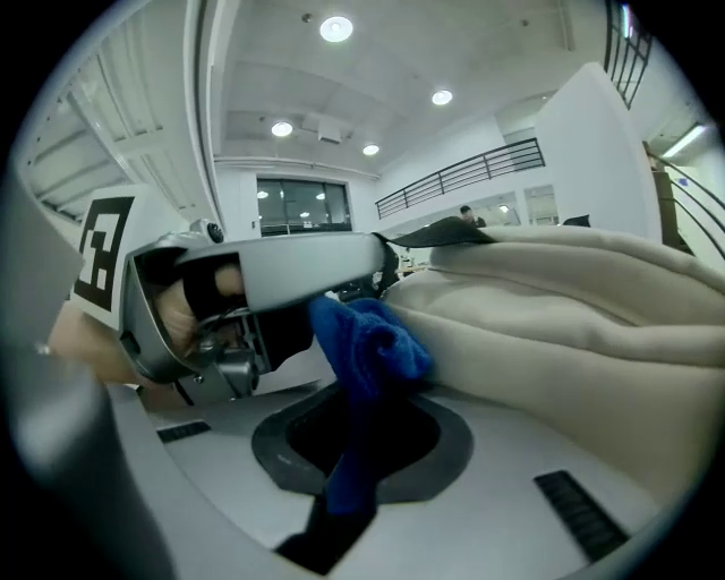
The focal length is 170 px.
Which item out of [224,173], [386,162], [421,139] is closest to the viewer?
[224,173]

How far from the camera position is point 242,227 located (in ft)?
13.268

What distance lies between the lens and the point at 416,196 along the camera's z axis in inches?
214.42

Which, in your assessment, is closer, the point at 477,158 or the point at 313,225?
the point at 477,158

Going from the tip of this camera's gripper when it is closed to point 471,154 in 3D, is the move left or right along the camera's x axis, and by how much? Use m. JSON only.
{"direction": "right", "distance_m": 3.025}

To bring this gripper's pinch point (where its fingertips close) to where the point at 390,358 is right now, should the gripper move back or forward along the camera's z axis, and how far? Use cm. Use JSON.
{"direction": "back", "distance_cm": 2.4}

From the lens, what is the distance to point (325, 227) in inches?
233.72

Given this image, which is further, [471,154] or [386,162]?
[386,162]

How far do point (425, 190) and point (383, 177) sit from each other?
2229 mm

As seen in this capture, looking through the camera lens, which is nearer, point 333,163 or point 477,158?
point 477,158

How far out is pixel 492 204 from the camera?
417.8 centimetres

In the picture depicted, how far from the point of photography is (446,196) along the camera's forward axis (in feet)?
15.127

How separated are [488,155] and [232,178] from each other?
7.271 metres

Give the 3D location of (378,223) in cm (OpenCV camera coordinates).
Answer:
(49.4, -284.0, 689.1)

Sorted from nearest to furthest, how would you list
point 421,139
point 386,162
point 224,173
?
point 224,173 → point 421,139 → point 386,162

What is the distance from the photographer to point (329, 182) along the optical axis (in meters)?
5.862

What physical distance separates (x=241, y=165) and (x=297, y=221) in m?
2.483

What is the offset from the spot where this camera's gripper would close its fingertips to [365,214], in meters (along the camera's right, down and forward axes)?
(-0.067, -3.129, 6.409)

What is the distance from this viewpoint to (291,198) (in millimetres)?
5125

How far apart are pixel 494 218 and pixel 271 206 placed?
7.569 meters

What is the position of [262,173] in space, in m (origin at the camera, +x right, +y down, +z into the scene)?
(-3.257, -3.646, 4.194)

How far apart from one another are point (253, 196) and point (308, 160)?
7.506ft

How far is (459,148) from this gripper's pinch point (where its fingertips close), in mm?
6413

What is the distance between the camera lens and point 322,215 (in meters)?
5.827

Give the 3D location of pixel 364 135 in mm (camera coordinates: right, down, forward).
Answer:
(-103, -5316, 4626)

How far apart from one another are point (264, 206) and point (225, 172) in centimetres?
159.2

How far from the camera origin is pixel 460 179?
164.00 inches
